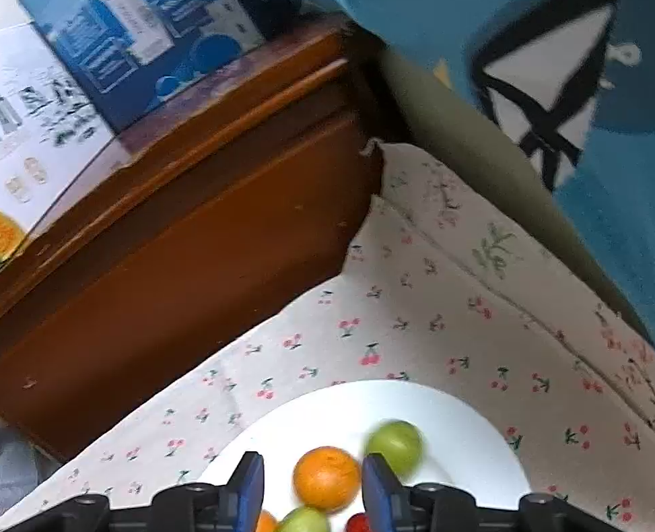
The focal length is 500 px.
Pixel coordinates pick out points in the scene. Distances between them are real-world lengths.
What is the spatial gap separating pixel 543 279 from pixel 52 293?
1.151 feet

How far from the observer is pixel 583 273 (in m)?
0.17

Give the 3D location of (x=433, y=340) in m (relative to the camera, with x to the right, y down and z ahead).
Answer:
(0.064, 0.044, 0.295)

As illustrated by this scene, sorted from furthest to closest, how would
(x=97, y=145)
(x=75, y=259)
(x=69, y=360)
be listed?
(x=97, y=145), (x=69, y=360), (x=75, y=259)

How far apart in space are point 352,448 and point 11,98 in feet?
1.49

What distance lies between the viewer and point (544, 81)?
0.13m

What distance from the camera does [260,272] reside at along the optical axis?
39.2 cm

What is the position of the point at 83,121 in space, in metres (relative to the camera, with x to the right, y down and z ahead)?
(-0.285, -0.182, 0.534)

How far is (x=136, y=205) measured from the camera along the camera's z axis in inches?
12.97

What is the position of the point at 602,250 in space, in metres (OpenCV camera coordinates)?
(0.084, -0.008, 0.137)

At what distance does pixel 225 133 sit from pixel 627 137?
0.850 feet

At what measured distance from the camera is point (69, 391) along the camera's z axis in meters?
0.41

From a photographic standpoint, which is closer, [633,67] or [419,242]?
[633,67]

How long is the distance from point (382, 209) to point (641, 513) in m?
0.26

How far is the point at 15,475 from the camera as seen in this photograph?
1.902 feet

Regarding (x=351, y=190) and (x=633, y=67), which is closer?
(x=633, y=67)

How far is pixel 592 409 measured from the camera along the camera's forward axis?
0.631ft

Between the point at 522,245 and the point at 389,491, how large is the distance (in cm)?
13.8

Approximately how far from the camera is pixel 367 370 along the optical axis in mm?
306

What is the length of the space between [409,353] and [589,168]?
0.19 m

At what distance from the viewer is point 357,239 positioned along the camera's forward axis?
0.36 metres

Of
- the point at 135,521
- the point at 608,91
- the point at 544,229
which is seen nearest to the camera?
the point at 135,521

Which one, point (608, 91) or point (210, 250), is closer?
point (608, 91)
